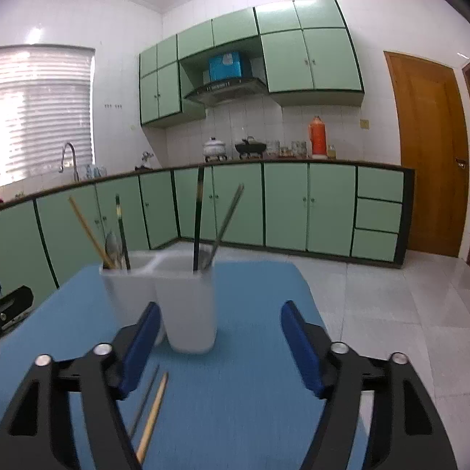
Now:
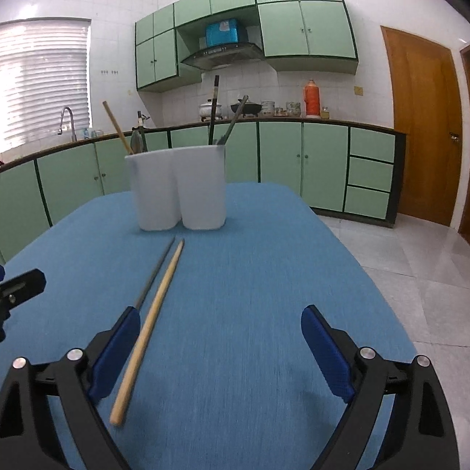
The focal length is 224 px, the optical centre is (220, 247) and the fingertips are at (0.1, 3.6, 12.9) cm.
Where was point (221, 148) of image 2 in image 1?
[206, 276]
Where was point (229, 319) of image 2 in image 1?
out of view
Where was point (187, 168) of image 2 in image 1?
[170, 294]
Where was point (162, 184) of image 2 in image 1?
[142, 304]
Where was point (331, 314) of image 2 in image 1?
out of view
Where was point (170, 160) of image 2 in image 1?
[151, 283]
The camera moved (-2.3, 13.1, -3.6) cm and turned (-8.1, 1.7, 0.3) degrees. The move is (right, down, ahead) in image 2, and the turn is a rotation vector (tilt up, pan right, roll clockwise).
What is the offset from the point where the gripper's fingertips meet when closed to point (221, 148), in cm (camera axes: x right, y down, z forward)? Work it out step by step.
Same point in image 1: (206, 276)
Lens distortion: too large to triangulate
Estimated depth ≈ 28.8 cm
Right of the camera ≈ 0.1 cm
Down from the camera ≈ -13.6 cm
From the fingertips = (right, down, depth) - fingertips = (0.1, -13.6, 28.8) - (0.1, 3.6, 12.9) = (0.0, -17.2, 15.9) cm
Between the fingers? no
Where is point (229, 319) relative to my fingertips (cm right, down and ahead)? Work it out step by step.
Same point in image 1: out of view, so can't triangulate
Estimated depth ≈ 17.3 cm
Right of the camera ≈ 0.7 cm
Down from the camera ≈ 5.9 cm
From the fingertips = (right, down, depth) - fingertips = (0.7, 5.9, 17.3) - (0.1, 3.6, 12.9) = (0.6, 2.3, 4.4) cm
Between the fingers? no
